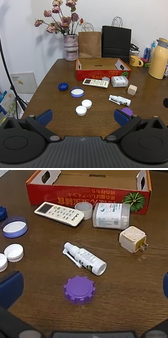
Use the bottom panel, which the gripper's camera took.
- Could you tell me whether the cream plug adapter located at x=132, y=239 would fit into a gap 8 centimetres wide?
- Yes
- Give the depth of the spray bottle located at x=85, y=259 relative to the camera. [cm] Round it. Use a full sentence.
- The spray bottle located at x=85, y=259 has a depth from the camera of 39 centimetres.
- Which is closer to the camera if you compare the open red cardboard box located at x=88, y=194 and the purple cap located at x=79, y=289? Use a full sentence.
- Comparing how far the open red cardboard box located at x=88, y=194 and the purple cap located at x=79, y=289 are from the camera, the nearer is the purple cap.
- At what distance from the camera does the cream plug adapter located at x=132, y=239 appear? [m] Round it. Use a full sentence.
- The distance from the camera to the cream plug adapter located at x=132, y=239 is 0.43 metres.
